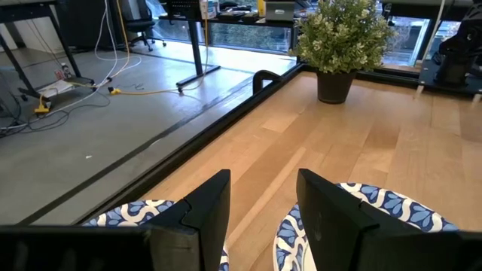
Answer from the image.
Is the target, the plant, left or right of where the fingers are?
right
camera to the plant distance pls
44.9 centimetres
